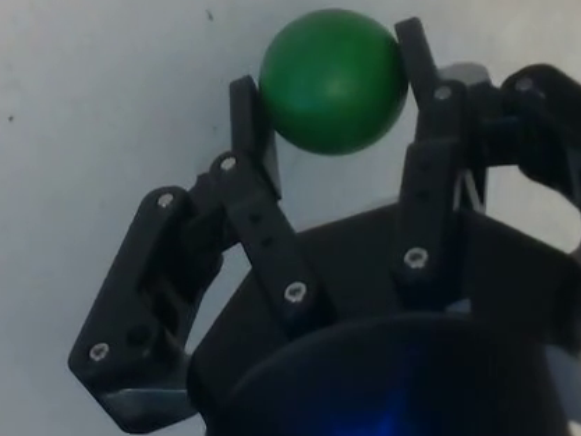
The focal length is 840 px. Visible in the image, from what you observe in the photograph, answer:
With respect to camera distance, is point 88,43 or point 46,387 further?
point 46,387

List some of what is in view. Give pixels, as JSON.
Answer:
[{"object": "ball", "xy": [335, 81]}]

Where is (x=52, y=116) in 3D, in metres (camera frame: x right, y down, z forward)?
(-0.110, -0.047, 0.385)

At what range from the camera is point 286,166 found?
0.393m

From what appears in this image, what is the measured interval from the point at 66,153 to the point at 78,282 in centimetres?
8.7

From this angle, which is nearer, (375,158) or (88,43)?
(88,43)

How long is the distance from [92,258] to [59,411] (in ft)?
0.470

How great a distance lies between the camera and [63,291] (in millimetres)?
461

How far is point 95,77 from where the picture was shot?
370 mm

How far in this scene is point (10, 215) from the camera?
0.427 m

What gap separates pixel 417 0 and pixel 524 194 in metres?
0.110

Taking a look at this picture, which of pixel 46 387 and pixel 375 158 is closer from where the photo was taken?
pixel 375 158

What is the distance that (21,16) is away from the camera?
35.3 cm

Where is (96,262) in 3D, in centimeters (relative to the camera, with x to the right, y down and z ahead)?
(-10.3, 2.4, 44.5)

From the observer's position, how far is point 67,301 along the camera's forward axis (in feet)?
1.531

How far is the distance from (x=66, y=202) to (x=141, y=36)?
4.19 inches

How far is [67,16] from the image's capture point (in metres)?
0.351

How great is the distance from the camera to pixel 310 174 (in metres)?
0.396
